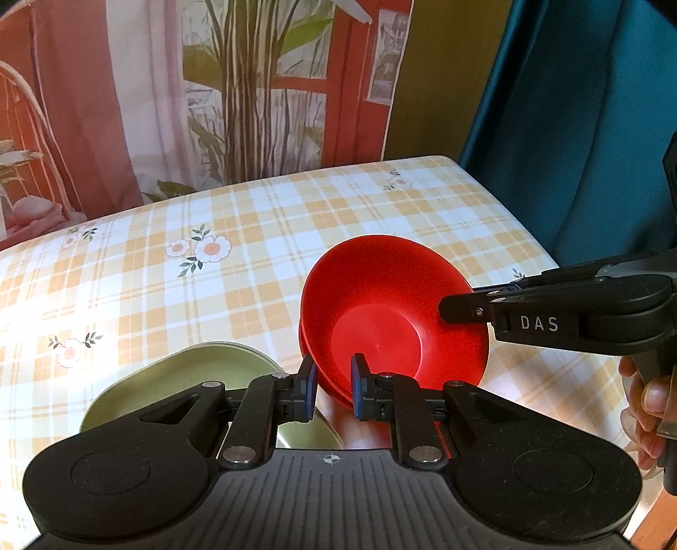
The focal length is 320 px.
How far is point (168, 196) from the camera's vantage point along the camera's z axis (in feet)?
1.34

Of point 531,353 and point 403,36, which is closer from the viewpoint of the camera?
point 531,353

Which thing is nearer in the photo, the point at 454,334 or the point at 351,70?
the point at 454,334

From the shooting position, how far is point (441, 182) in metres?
0.41

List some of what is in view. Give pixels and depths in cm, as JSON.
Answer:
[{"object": "green plate", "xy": [178, 381], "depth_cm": 17.7}, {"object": "teal curtain", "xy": [571, 127], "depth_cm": 27.0}, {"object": "red bowl", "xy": [394, 313], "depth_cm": 21.7}]

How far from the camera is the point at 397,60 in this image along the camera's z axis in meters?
0.37

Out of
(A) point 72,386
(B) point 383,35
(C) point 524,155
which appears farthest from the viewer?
(C) point 524,155

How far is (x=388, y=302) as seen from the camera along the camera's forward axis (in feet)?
0.72

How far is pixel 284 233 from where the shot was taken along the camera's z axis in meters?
0.31

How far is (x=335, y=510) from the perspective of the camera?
0.04m

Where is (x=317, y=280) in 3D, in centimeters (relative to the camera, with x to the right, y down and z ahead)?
(-0.8, -0.2, 18.2)

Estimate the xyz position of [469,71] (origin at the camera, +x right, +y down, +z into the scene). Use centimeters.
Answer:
(24.0, -36.8, 42.0)

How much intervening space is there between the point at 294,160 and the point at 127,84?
269mm

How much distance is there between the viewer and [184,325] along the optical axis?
8.94 inches

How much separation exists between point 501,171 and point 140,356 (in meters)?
0.55

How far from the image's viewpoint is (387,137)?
1.529 ft

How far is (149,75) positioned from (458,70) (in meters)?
0.47

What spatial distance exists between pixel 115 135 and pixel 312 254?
1.032 ft
